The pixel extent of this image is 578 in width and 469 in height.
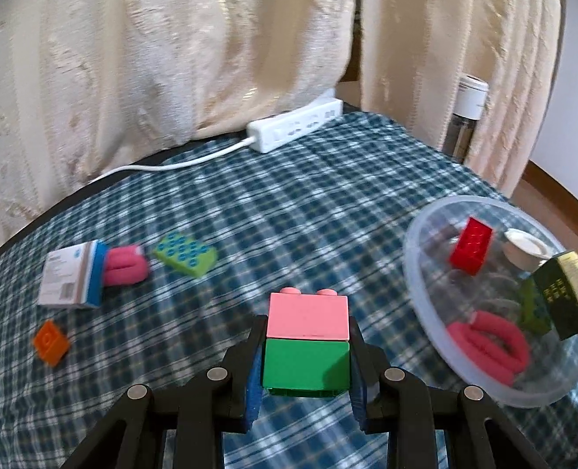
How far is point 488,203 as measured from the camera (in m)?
0.24

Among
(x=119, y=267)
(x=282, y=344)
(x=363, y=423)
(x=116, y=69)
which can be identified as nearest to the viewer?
(x=363, y=423)

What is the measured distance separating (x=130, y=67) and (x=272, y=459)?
419 mm

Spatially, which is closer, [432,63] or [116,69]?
[116,69]

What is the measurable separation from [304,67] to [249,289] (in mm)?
293

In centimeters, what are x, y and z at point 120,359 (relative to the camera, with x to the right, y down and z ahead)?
(-14.3, 10.0, 17.5)

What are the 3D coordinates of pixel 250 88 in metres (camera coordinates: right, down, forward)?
(-0.066, -0.241, 0.396)

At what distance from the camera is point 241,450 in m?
0.13

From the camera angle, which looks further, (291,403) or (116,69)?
(116,69)

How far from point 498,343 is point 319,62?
384 millimetres

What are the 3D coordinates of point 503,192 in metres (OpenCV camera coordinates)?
(1.156, -0.255, 1.110)

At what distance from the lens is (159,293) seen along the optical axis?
0.22m

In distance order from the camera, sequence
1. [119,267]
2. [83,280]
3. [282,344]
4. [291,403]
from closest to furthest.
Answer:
[282,344] < [291,403] < [83,280] < [119,267]

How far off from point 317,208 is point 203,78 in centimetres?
25.7

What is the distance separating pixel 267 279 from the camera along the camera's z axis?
22.7 centimetres

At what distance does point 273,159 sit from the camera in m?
0.37

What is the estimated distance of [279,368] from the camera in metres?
0.09

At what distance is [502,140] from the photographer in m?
0.86

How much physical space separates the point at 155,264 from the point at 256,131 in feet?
0.74

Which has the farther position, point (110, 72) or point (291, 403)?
point (110, 72)

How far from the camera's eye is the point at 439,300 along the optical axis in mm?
199

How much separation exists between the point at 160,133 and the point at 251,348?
1.250ft

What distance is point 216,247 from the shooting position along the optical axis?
0.26m
